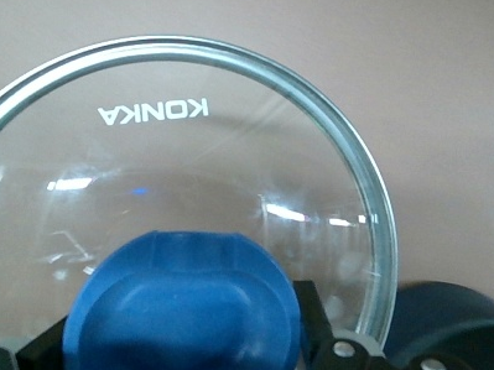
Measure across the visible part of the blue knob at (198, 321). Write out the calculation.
True size ≈ 5.8 cm
Endpoints: (66, 321), (301, 321)
Apparent size = 301 - 66 = 235 px
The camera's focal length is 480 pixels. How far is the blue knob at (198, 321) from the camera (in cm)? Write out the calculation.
Depth = focal length * true size / apparent size = 480 * 5.8 / 235 = 11.8 cm
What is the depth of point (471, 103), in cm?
36.7
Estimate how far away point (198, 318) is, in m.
0.115
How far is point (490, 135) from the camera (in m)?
0.368
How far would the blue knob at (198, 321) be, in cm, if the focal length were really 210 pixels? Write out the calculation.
Depth = focal length * true size / apparent size = 210 * 5.8 / 235 = 5.2 cm
